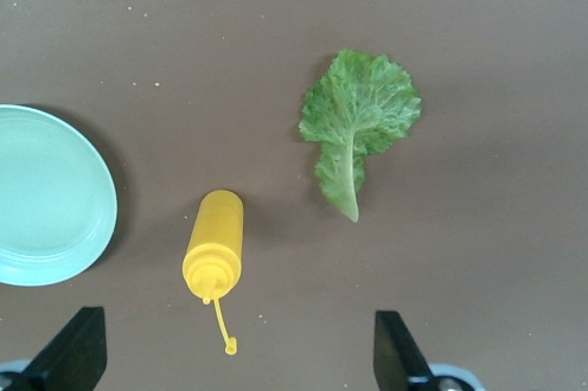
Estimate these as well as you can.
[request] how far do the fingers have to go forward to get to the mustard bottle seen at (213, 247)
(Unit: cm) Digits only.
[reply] 19.8
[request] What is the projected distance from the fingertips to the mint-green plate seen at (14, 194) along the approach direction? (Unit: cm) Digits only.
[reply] 32.2
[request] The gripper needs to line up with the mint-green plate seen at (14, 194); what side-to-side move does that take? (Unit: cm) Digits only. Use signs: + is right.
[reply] -26.2
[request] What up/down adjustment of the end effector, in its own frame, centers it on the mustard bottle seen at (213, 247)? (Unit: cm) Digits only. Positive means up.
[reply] -3.7
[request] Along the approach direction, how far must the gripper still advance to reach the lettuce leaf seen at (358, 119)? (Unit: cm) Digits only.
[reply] 30.8
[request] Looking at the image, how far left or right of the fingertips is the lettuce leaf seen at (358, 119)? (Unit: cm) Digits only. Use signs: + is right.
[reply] +9.8
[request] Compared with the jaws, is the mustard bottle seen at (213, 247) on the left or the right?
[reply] left
